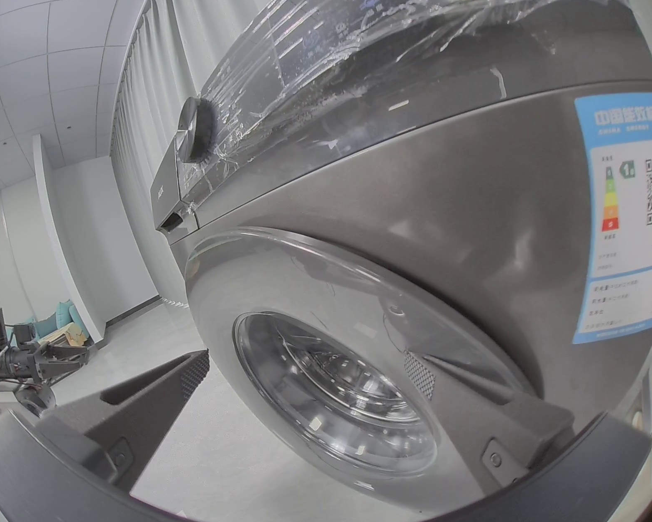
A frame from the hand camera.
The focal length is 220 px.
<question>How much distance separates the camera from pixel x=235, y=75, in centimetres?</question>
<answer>about 9.7 centimetres</answer>
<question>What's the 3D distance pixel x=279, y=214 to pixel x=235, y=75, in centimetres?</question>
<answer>about 9.5 centimetres</answer>
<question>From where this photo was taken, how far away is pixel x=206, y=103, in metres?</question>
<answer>about 0.121 metres</answer>
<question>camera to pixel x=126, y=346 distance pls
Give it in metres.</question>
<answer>about 1.645 metres</answer>
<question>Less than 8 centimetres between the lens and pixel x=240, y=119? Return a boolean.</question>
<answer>false</answer>
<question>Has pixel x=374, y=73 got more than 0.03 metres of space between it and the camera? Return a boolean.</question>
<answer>true</answer>
